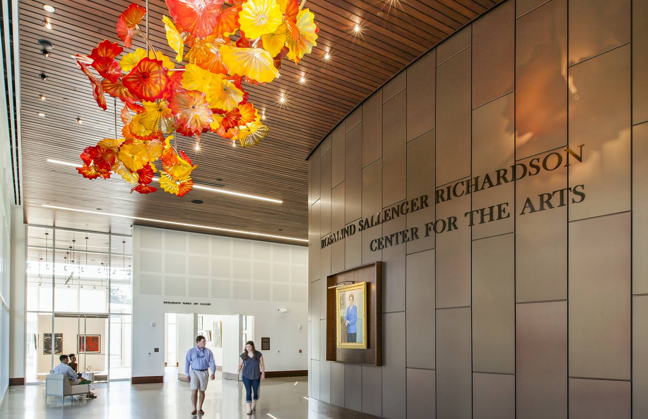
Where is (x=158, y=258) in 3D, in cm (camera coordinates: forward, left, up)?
(1927, 623, -185)

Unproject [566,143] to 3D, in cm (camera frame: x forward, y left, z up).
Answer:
(503, -239, 65)

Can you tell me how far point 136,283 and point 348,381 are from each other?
12.2 m

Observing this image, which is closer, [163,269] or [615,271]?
[615,271]

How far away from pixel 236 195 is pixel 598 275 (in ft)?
37.9

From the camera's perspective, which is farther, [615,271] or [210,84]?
[615,271]

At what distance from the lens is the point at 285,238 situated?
70.9 feet

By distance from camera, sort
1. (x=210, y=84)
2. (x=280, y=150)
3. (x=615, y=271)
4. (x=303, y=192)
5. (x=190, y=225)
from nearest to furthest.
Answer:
(x=210, y=84) → (x=615, y=271) → (x=280, y=150) → (x=303, y=192) → (x=190, y=225)

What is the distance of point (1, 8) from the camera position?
6285 mm

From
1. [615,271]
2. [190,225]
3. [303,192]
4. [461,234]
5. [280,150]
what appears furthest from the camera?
[190,225]

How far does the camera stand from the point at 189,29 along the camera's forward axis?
2.79 meters

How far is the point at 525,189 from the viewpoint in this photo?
216 inches

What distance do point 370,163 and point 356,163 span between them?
56 cm

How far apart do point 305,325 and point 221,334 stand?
372cm

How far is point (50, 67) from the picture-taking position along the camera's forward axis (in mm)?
7695

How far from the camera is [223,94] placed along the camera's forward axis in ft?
10.5

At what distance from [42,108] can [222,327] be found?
46.7 ft

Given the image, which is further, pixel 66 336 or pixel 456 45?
pixel 66 336

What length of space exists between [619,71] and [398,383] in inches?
192

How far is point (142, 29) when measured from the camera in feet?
21.7

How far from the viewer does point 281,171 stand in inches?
507

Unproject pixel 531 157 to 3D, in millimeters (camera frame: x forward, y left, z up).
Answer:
(5430, -2201, 557)

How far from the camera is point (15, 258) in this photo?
18.0 meters
